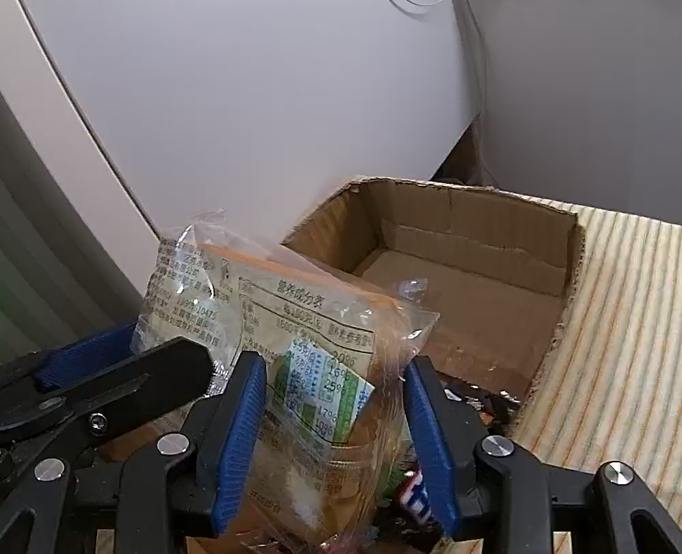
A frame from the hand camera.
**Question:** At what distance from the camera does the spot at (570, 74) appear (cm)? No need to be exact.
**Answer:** Looks like 56 centimetres.

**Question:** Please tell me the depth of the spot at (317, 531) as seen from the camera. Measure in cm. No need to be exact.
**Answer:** Approximately 11 centimetres.

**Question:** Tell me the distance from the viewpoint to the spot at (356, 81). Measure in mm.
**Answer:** Looks like 431 millimetres.

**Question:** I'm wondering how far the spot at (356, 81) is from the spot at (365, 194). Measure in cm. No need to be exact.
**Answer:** My estimate is 21 centimetres.

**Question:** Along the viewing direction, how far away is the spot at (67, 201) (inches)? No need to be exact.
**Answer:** Maybe 9 inches.

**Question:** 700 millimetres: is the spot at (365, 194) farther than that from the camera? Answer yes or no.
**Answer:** no

